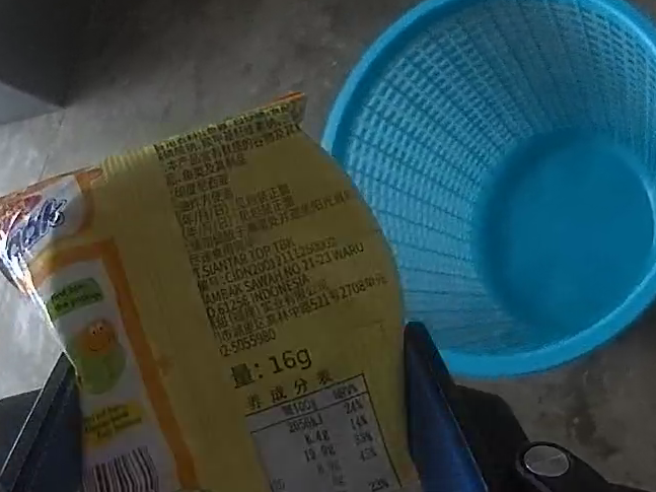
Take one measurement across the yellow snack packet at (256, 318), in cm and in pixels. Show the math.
True span ≈ 6.0 cm
Endpoints: (71, 360), (400, 287)
Apparent span = √((400 - 71)² + (360 - 287)²) = 337 px
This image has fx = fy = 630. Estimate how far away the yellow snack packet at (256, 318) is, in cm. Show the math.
Depth = focal length · true span / apparent span = 630 · 6.0 / 337 = 11.2 cm
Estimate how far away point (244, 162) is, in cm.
11.4
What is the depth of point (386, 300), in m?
0.11
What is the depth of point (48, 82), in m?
1.08
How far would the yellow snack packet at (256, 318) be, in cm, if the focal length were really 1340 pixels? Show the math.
Depth = focal length · true span / apparent span = 1340 · 6.0 / 337 = 23.9 cm
